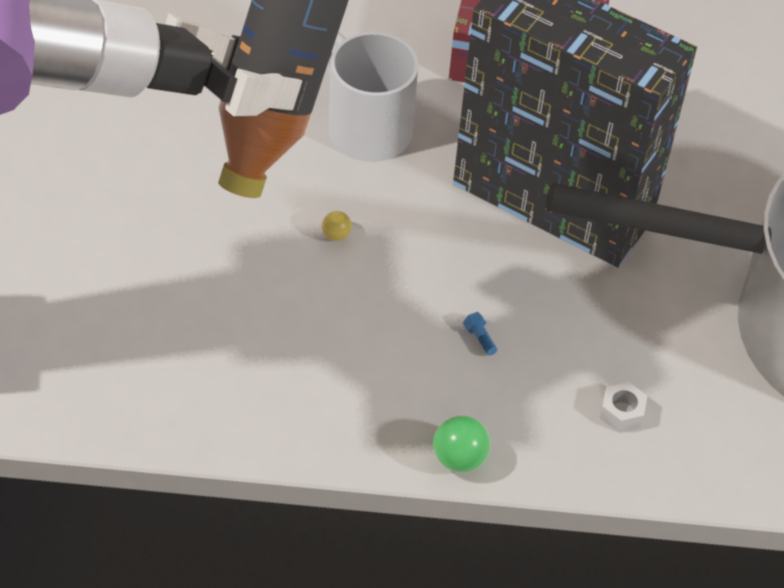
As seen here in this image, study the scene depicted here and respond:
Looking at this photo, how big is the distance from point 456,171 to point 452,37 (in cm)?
17.6

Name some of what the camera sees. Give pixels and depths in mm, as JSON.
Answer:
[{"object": "box", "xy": [568, 112], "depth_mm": 1424}, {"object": "bottle", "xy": [275, 51], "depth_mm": 1169}]

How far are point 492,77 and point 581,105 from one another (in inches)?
3.09

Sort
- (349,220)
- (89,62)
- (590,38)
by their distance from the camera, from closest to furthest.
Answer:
(89,62)
(590,38)
(349,220)

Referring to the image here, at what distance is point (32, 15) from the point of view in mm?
1070

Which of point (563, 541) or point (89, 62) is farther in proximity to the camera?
point (563, 541)

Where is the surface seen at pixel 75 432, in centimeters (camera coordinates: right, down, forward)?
(-23.9, 10.5, 140.1)

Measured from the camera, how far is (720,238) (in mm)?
1399

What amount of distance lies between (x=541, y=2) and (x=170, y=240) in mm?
361

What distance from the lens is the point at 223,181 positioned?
1.219 meters

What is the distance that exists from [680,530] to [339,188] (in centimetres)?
40.9

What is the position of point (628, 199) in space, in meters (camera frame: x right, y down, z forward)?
(0.177, -0.071, 1.391)

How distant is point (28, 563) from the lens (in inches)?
86.31

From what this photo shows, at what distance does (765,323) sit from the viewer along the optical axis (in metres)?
1.428

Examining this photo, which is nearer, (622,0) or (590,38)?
(590,38)

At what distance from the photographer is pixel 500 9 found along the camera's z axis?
140.3cm

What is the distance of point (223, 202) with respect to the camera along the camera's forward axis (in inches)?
60.76

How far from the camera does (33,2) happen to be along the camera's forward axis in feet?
3.525
